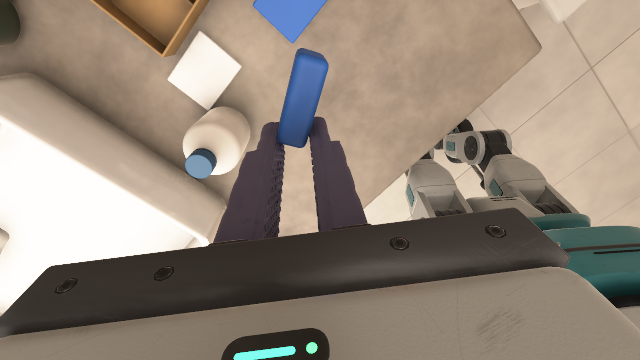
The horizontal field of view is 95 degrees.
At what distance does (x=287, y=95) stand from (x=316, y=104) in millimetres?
17

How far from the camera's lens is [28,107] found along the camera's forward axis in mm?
423

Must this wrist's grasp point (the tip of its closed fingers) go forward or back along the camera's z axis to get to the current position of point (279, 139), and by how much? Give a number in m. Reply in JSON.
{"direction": "back", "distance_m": 0.033}

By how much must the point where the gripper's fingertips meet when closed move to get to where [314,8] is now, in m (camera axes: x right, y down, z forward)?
(0.008, -0.230, 0.245)

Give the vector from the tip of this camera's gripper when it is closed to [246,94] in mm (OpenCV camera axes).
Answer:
(-110, -117, 305)

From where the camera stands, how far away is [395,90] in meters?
0.52

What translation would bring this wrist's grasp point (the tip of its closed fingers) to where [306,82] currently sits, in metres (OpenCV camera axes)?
(0.009, -0.021, -0.048)

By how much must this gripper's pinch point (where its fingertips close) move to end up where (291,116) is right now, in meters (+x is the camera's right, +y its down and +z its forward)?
(0.001, -0.005, -0.040)

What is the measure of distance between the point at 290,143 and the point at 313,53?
0.05 meters

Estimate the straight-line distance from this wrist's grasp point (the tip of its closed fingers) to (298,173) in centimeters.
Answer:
38.1

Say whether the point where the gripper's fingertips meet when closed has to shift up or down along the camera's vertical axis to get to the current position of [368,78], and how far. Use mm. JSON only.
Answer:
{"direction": "up", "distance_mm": 143}

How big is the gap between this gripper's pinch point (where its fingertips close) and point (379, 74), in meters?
0.35

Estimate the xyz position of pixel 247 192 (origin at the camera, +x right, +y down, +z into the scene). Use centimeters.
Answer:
(-3.0, 0.5, 12.2)

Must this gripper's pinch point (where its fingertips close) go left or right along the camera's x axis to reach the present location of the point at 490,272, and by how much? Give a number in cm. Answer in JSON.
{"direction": "right", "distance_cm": 5.4}

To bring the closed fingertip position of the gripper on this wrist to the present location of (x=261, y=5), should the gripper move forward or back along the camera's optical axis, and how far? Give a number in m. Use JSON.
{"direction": "forward", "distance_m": 0.241}

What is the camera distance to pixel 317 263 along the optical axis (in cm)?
7.1

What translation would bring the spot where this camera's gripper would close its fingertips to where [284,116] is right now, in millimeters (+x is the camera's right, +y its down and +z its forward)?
(-3, -5, -39)

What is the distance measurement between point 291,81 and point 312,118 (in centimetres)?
2.3

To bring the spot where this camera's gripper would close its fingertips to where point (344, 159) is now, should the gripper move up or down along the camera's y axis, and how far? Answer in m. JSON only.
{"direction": "down", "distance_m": 0.021}

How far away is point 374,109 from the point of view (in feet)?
1.75
